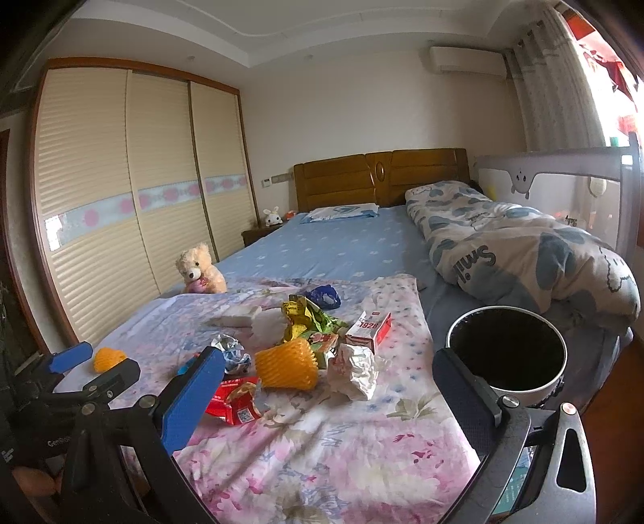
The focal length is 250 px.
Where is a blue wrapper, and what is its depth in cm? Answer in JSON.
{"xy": [325, 297], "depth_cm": 49.4}
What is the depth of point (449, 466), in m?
0.162
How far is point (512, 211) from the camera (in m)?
0.852
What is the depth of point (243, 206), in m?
2.570
